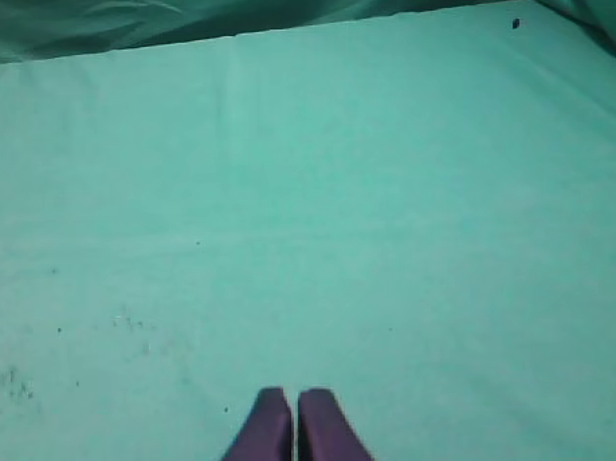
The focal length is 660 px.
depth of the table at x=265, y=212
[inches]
15.6 in
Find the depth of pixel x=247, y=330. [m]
0.316 m
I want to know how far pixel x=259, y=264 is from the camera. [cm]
35.7 cm
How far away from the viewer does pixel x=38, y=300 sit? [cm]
35.1 cm
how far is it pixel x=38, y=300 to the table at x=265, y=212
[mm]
136 mm
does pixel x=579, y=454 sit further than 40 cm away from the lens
no
